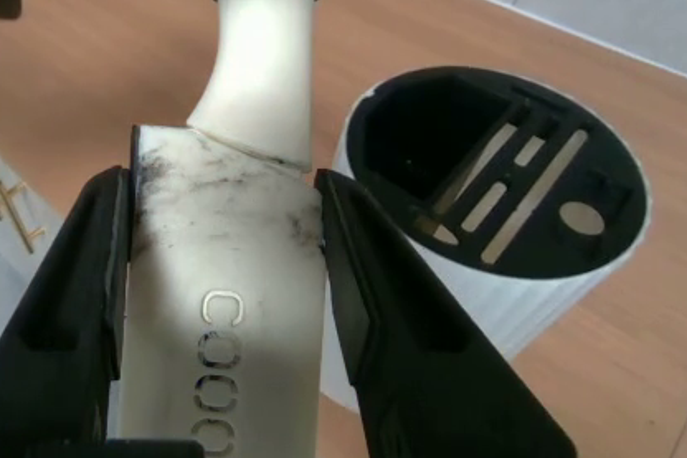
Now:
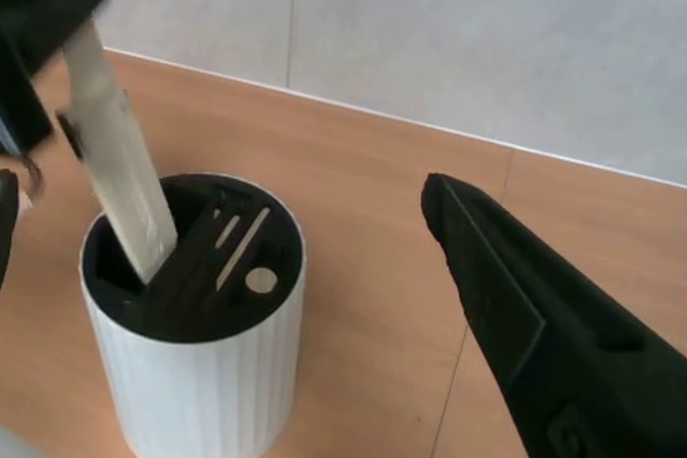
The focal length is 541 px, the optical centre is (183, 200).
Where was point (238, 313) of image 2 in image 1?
[555, 251]
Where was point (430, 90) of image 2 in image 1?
out of view
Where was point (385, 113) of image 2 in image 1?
[647, 55]
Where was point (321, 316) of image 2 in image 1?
hidden
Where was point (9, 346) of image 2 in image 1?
hidden
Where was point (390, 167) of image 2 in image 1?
[638, 122]
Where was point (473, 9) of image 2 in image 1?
out of view
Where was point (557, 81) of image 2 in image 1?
out of view
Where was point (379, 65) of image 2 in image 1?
out of view
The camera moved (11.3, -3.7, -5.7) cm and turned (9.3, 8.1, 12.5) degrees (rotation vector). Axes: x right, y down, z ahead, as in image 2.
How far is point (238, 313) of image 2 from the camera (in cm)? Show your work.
In image 1: (555, 251)
Lens distortion: small
Corrected for the turn = (555, 251) rotated by (-9.3, -8.1, -12.5) degrees = (468, 264)
Disparity in x = 468 - 238 = 230 px
Pixels from centre = 468 - 183 = 285 px
Depth = (focal length * move right - pixels from centre * move ahead) / disparity = (541 * 11.3 - 285 * (-5.7)) / 230 = (6113.3 - (-1624.5)) / 230 = 7737.8 / 230 = 33.6 cm
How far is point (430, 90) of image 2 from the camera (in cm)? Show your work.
In image 1: out of view, so can't triangulate
Depth by eye: about 69.1 cm
